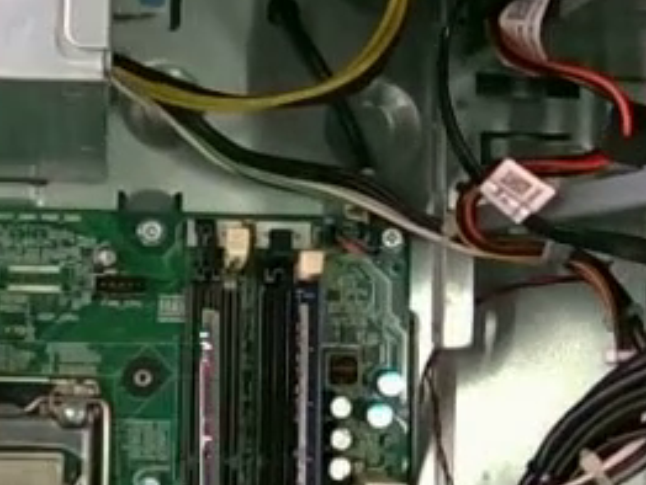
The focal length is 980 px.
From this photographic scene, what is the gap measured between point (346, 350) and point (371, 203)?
4.4cm

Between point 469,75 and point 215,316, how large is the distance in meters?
0.110

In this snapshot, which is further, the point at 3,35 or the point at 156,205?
the point at 156,205

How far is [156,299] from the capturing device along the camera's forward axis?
0.936 feet

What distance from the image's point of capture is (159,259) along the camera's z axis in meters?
0.286

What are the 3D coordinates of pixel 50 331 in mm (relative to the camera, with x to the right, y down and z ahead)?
(-79, 26, 278)

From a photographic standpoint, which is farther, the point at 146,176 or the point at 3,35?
the point at 146,176

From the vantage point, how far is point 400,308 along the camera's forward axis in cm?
30.3

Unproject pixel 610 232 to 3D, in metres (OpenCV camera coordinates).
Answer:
(0.067, -0.002, 0.246)

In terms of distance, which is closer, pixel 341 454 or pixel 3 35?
pixel 3 35

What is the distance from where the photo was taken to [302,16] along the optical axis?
0.310 m

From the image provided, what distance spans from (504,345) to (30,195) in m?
0.157

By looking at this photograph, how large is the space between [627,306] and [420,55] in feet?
0.324

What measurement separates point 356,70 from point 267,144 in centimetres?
5.9

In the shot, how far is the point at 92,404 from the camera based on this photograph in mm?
277

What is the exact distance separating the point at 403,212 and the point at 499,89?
55mm

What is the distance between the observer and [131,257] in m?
0.285

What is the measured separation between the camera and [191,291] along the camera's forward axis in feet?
0.935

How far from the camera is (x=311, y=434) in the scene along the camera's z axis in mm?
276

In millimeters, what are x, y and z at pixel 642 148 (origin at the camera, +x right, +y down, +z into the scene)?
(71, -21, 235)

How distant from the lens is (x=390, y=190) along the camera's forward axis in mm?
296
